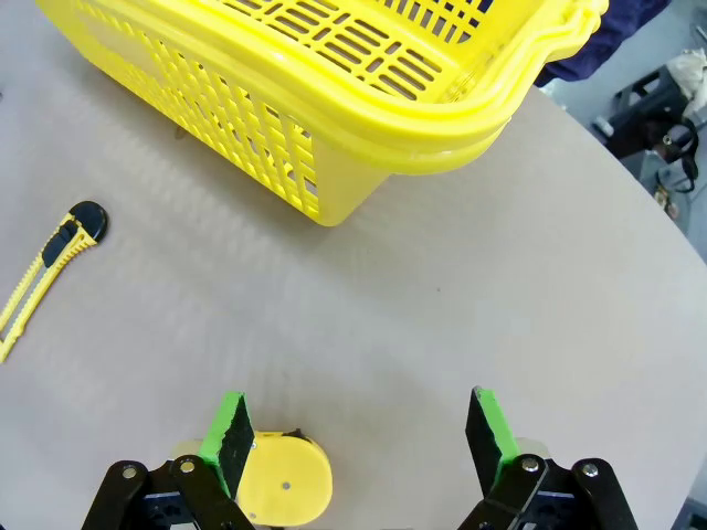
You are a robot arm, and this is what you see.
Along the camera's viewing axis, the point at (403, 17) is 0.29 m out.
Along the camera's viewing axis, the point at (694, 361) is 0.29 m out.
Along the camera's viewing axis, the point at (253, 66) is 0.08 m out.
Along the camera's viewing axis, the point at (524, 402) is 0.26 m out.
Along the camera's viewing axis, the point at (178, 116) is 0.23 m out.
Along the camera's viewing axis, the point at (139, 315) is 0.24 m out.
